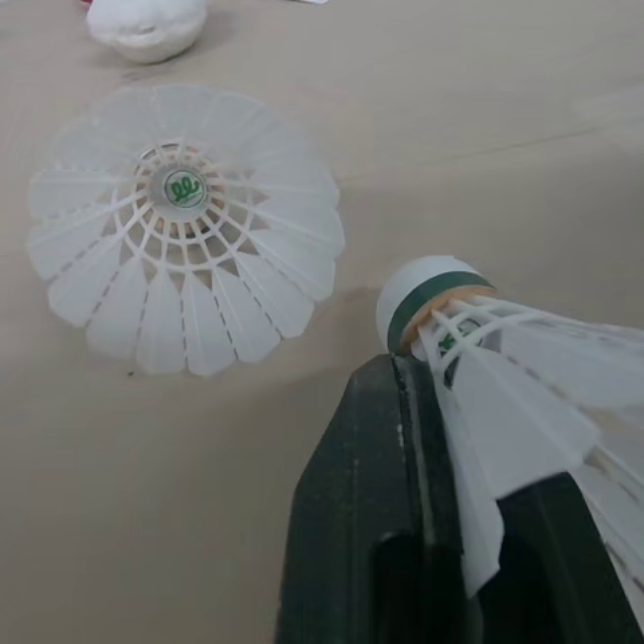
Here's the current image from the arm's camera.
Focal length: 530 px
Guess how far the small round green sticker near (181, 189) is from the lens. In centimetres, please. The camera is 13.6 centimetres from the small round green sticker near (181, 189).
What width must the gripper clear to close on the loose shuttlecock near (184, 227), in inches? My estimate is 2.8 inches.
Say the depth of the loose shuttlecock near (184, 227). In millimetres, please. Close to 136 millimetres.
